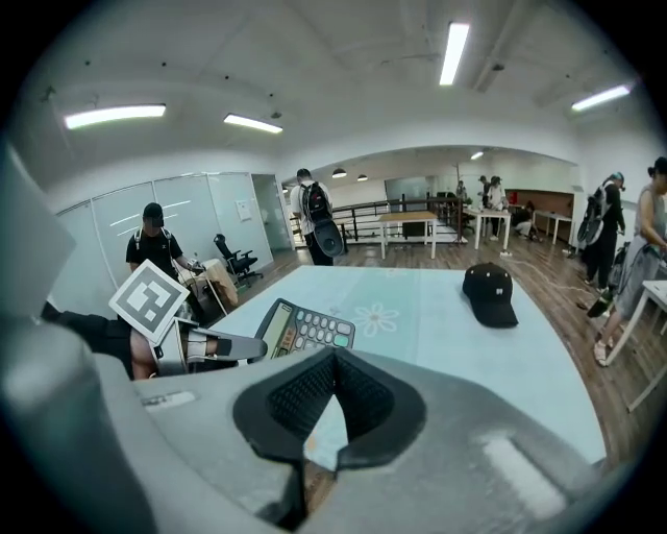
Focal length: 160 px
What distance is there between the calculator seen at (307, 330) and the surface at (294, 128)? around 5.14 m
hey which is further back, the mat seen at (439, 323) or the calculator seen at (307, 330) the mat
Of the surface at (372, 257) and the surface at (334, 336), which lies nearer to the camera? the surface at (334, 336)
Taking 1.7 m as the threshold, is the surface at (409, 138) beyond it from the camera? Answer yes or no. yes
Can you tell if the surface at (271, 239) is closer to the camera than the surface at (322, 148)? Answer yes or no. no
